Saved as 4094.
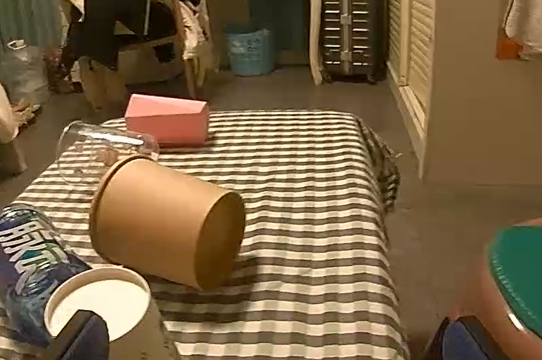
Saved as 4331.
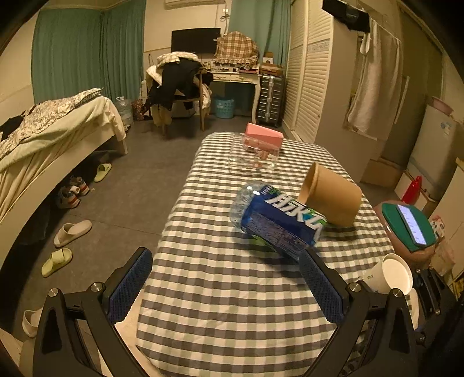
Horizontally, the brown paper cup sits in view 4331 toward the right.
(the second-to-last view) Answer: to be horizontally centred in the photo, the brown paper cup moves right.
